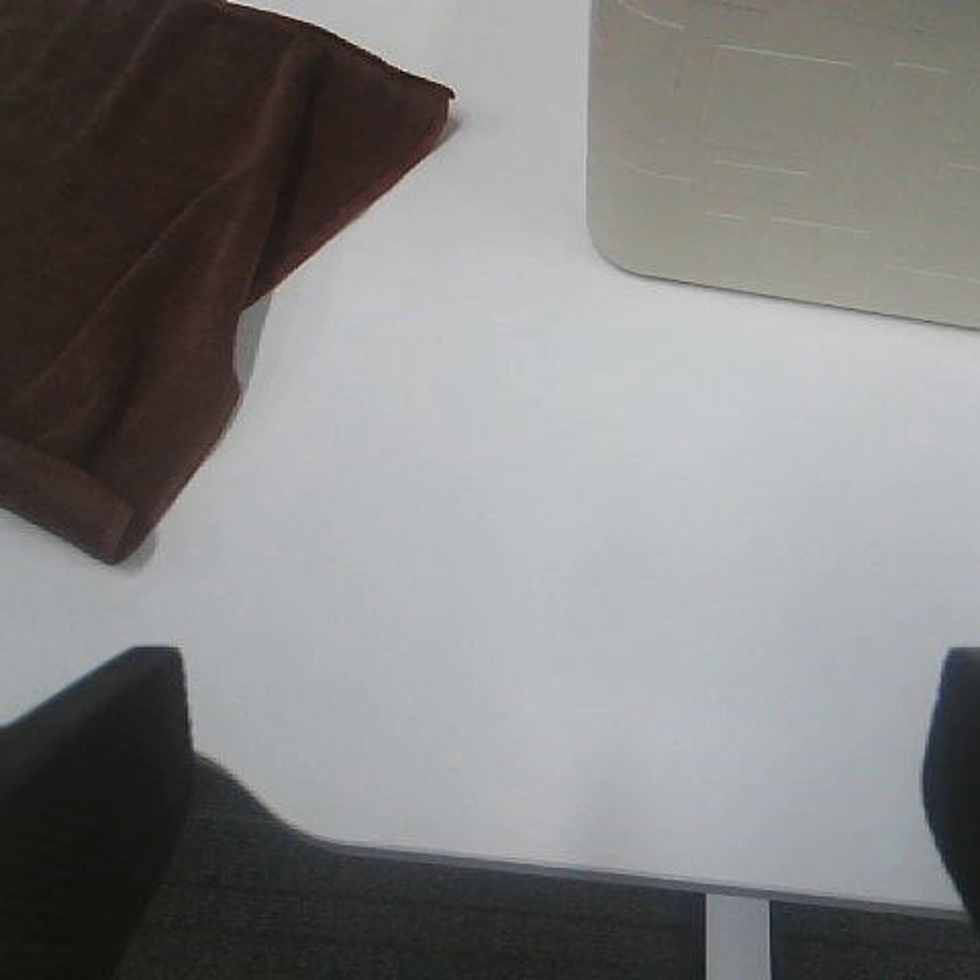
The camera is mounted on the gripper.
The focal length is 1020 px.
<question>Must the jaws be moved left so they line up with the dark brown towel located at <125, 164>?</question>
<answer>yes</answer>
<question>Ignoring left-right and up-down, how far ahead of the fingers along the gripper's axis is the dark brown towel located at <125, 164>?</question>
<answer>38.7 cm</answer>
